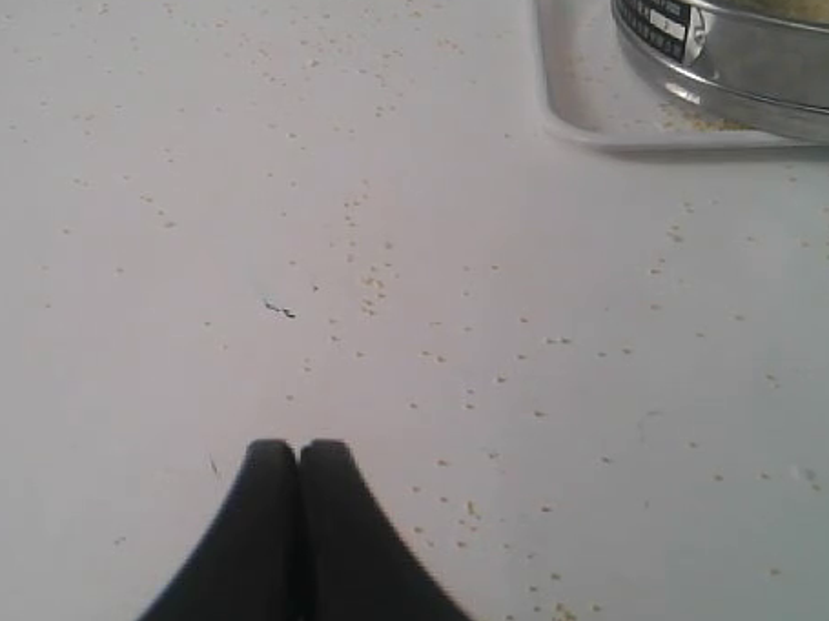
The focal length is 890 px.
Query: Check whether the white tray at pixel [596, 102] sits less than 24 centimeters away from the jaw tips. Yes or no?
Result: No
